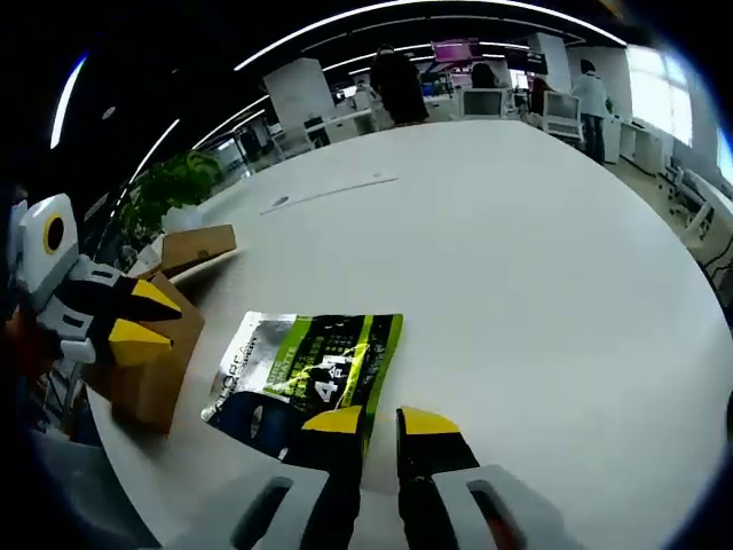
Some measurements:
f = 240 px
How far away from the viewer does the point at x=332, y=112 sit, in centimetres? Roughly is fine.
409 centimetres.
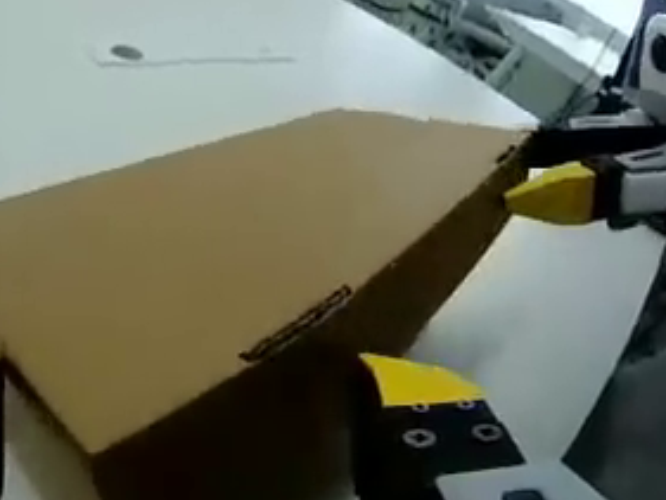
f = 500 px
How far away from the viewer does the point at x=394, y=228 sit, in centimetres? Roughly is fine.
17 centimetres.
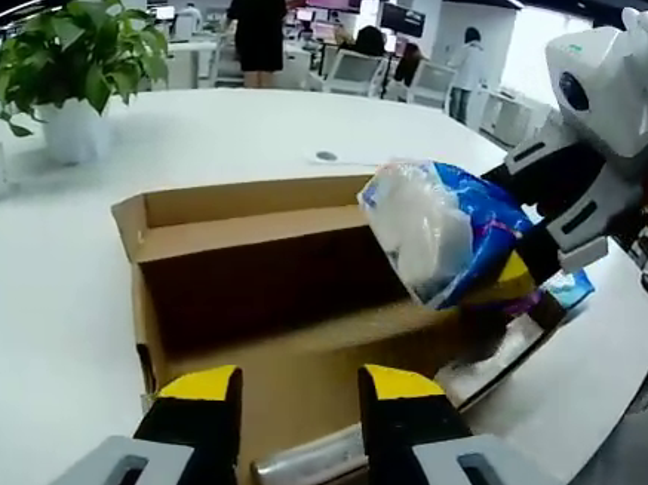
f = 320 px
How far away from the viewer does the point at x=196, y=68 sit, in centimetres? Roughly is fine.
260 centimetres.
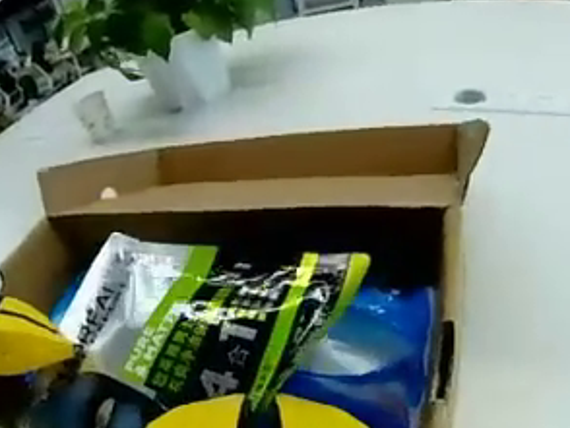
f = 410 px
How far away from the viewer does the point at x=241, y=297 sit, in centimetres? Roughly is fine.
16 centimetres.
